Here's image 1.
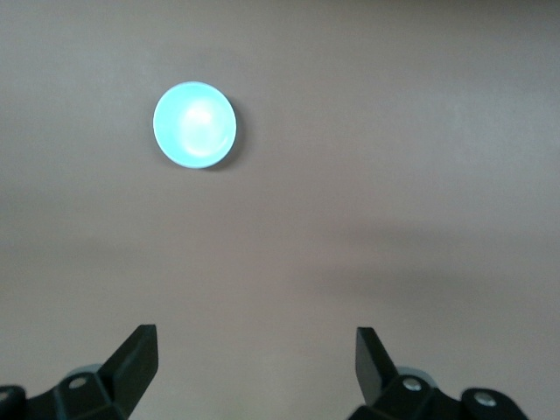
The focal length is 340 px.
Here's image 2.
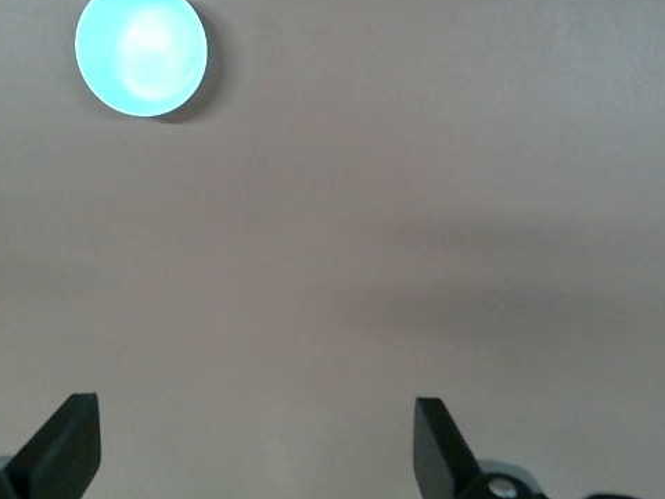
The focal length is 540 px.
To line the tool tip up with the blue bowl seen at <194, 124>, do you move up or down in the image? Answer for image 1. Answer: Up, toward the blue bowl seen at <194, 124>.
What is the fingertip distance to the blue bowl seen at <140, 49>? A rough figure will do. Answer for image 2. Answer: My estimate: 44cm.
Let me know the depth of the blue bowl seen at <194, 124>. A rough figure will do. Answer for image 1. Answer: Somewhere near 52cm.
